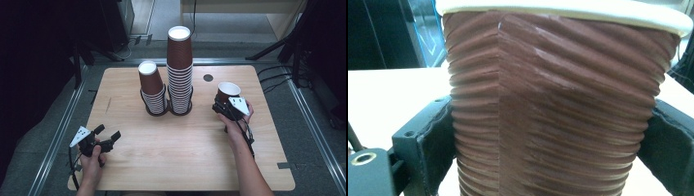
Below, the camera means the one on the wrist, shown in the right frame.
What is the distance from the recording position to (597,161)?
0.221 feet

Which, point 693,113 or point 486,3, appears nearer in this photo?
point 486,3

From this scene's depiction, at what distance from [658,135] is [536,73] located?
0.180 ft

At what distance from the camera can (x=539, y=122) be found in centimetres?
6.1

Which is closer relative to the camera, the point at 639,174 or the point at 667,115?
the point at 667,115

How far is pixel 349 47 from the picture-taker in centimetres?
120.9

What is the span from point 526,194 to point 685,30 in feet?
0.230

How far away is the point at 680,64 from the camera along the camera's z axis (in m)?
1.117

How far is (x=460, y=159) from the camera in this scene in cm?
7.8

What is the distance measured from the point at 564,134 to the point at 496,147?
0.022 meters

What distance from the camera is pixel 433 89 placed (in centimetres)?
31.8

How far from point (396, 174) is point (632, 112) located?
0.074 metres

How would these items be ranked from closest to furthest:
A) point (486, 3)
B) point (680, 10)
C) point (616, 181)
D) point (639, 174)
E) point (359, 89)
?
point (486, 3)
point (616, 181)
point (639, 174)
point (359, 89)
point (680, 10)

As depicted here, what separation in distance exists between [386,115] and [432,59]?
64.13 inches

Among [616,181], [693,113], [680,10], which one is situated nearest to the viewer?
[616,181]

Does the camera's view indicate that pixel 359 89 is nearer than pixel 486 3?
No

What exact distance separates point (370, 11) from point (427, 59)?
1.752 feet

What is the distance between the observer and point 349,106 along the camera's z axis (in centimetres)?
29.2

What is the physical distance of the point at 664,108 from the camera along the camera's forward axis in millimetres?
80

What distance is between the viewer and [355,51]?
4.021 feet

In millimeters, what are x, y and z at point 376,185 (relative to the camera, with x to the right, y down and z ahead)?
(-35, 21, 52)

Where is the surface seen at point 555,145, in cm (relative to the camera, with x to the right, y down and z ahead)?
(1.0, 1.4, 6.3)

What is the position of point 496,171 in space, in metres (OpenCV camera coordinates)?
(-0.008, 0.024, 0.070)
